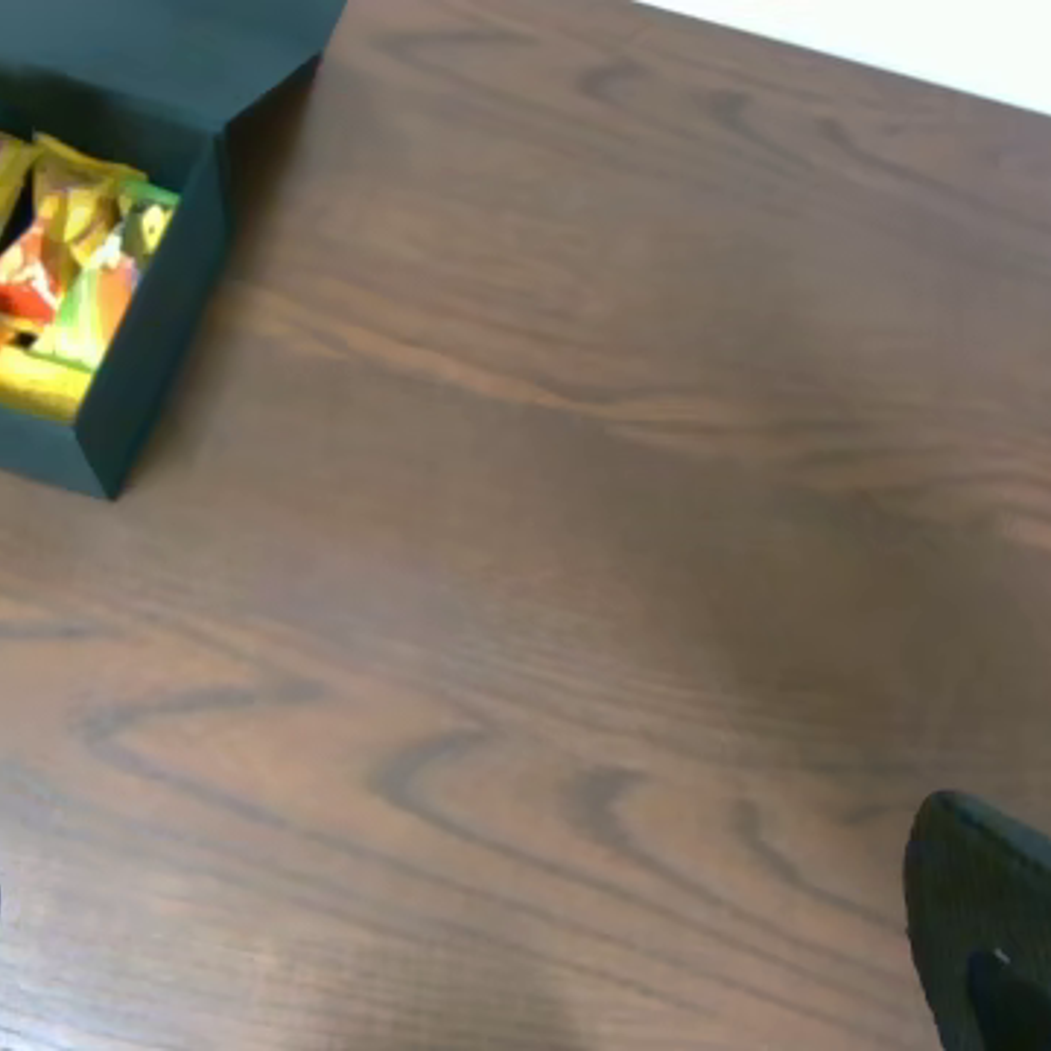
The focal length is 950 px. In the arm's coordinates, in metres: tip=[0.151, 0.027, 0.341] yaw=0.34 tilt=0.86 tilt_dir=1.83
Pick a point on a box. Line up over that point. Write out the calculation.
Box: pixel (138, 395)
Going straight down, the gripper lands at: (351, 931)
Gap right in the picture ~ -0.118 m
Gap up in the picture ~ 0.242 m
Picture right, in the arm's axes = (cos(yaw), sin(yaw)) = (cos(0.34), sin(0.34)) = (0.943, 0.333)
Picture up, in the arm's axes = (-sin(yaw), cos(yaw)) = (-0.333, 0.943)
Move = gap right * picture right + gap up * picture up = -0.118 * (0.943, 0.333) + 0.242 * (-0.333, 0.943) = (-0.192, 0.189) m
New position = tip + move = (0.151, 0.027) + (-0.192, 0.189) = (-0.041, 0.216) m
Distance to move = sqrt((-0.192)**2 + 0.189**2) = 0.269 m
Lined up already (within 0.02 m)? 0.269 >= 0.02, so no
